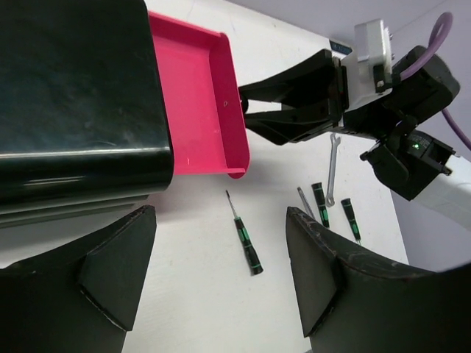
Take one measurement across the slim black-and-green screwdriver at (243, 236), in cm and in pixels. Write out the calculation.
True span ~ 14.3 cm
Edge pixels: (226, 192), (258, 273)
Apparent span = sqrt((258 - 226)**2 + (273 - 192)**2) = 87 px
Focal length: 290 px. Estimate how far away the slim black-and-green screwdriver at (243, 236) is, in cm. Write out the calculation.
Distance = focal length * true span / apparent span = 290 * 14.3 / 87 = 47.7 cm
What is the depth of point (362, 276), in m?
0.062
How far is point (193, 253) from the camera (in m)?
0.431
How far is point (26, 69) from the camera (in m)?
0.197
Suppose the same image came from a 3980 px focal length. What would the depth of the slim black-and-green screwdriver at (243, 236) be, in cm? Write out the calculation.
Distance = focal length * true span / apparent span = 3980 * 14.3 / 87 = 654.2 cm
